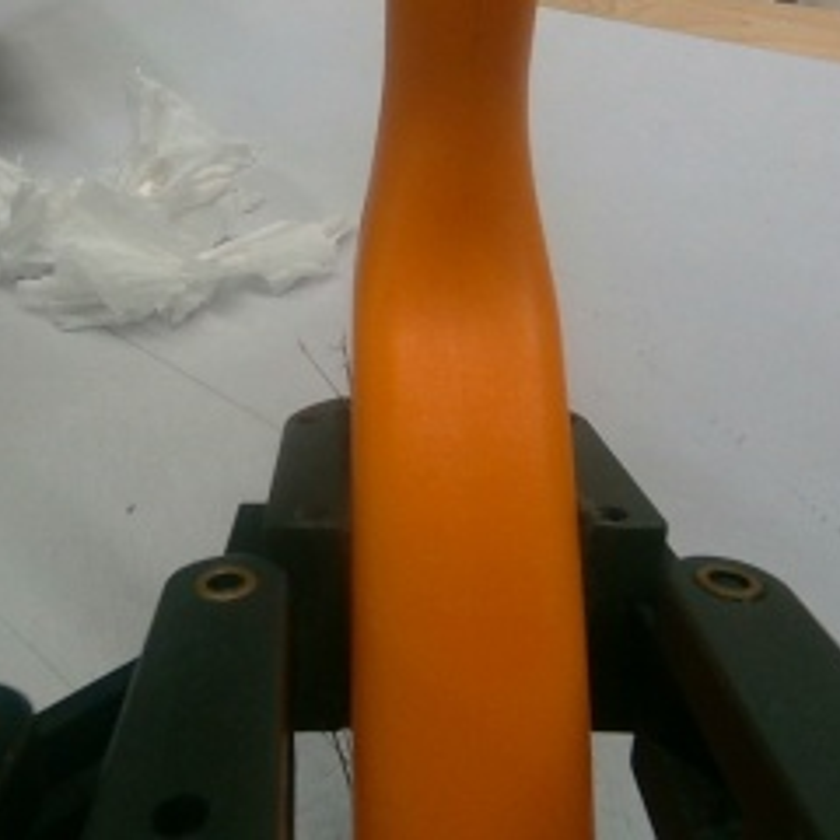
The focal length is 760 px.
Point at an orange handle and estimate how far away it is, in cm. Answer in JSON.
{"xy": [470, 610], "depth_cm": 7.2}
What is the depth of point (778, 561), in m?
0.187
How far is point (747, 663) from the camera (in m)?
0.061
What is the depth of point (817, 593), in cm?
18.0
